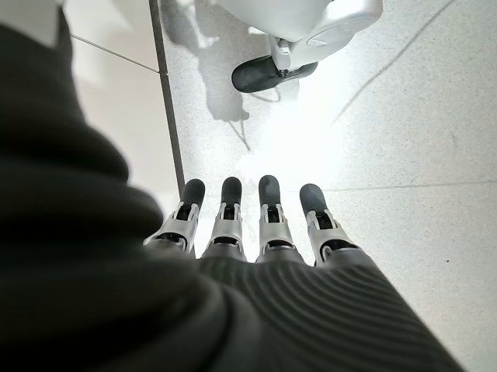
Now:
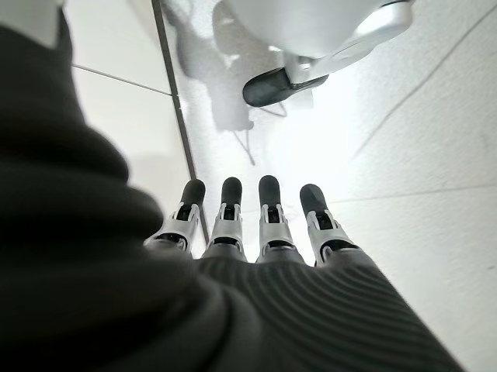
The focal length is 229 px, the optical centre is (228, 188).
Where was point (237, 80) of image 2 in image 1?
[227, 64]
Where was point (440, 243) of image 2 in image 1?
[404, 235]
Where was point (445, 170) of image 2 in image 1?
[415, 168]
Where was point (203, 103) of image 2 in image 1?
[192, 83]
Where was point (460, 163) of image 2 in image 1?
[429, 162]
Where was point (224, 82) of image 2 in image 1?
[214, 64]
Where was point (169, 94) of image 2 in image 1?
[157, 71]
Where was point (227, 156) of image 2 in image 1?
[213, 139]
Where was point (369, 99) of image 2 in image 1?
[352, 94]
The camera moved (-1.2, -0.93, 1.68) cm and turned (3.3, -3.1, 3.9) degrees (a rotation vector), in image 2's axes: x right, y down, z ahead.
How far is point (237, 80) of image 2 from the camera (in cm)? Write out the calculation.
Match in image 1: (227, 64)
Lens distortion: small
Corrected for the turn = (227, 64) rotated by (-3.3, 3.1, -3.9) degrees = (231, 80)
Parallax in x = 231 - 237 = -6 px, too small to triangulate
Depth ≈ 52.1 cm
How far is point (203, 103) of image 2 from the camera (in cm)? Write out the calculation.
Match in image 1: (192, 83)
Lens distortion: small
Corrected for the turn = (192, 83) rotated by (-3.3, 3.1, -3.9) degrees = (199, 101)
Parallax in x = 199 - 203 = -4 px, too small to triangulate
Depth ≈ 54.7 cm
